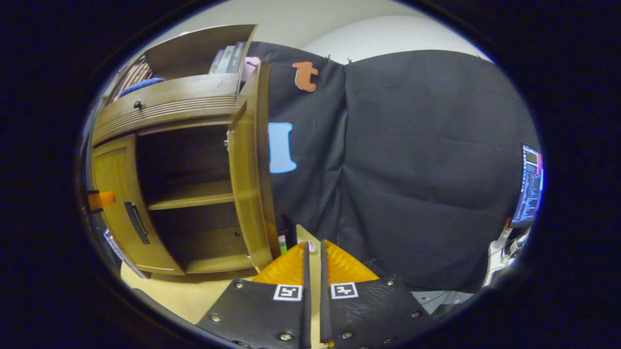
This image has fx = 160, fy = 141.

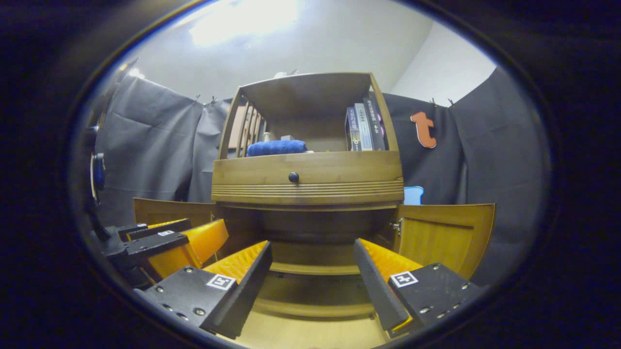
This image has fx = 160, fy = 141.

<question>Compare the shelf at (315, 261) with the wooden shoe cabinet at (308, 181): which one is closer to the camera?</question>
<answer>the wooden shoe cabinet</answer>
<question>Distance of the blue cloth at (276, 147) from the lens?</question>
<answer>Close to 437 mm.</answer>
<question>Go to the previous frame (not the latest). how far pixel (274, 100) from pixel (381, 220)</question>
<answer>Estimated: 1041 mm.</answer>
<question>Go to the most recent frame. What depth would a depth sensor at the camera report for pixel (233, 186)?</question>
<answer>389 mm.</answer>
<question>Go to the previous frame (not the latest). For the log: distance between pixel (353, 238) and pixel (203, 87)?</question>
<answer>About 1336 mm.</answer>
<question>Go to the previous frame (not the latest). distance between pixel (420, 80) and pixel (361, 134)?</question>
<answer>Roughly 579 mm in a straight line.</answer>
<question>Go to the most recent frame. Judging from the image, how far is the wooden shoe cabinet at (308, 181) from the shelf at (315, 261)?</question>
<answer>Just about 305 mm.</answer>
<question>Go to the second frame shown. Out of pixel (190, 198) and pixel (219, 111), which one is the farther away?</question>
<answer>It would be pixel (219, 111).</answer>
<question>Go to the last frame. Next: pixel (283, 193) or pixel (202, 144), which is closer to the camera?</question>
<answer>Pixel (283, 193), it seems.</answer>
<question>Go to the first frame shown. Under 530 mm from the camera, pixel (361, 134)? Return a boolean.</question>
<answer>false</answer>
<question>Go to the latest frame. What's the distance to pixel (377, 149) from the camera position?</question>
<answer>Estimated at 492 mm.</answer>
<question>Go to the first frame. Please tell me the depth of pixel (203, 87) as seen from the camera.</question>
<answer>Depth: 252 mm.</answer>
